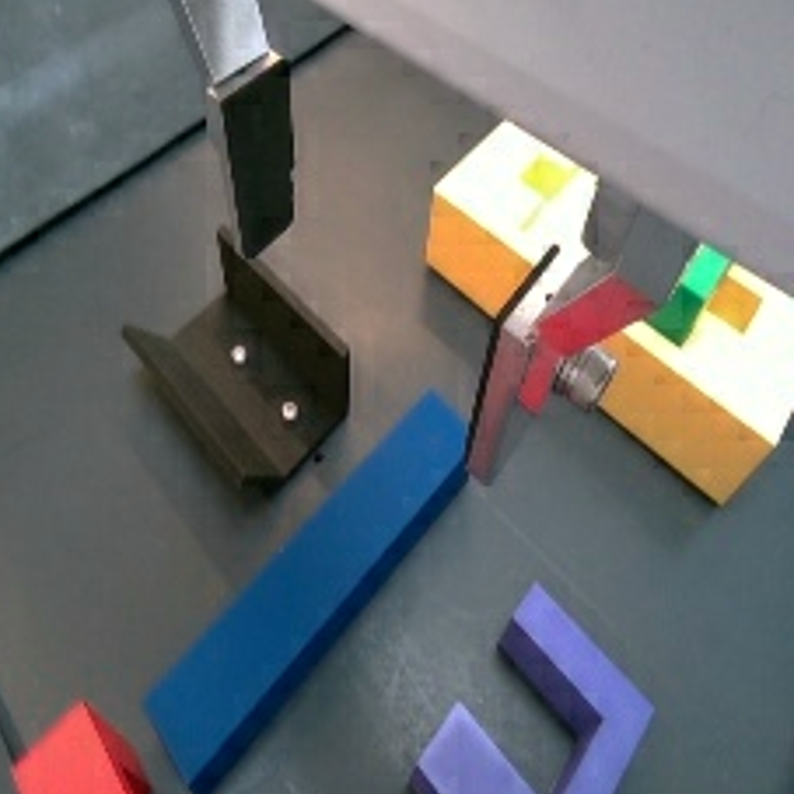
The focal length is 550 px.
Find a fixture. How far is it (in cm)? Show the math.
Location: (253, 383)
Opposite edges: (197, 319), (318, 445)
Size in the image = √((318 − 197)² + (445 − 319)²) = 175 px
Real size ≈ 11.7 cm
Distance = focal length × real size / size in the image = 550 × 11.7 / 175 = 36.8 cm
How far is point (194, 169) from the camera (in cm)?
47.2
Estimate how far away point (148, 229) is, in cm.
43.8
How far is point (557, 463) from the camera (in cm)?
34.5
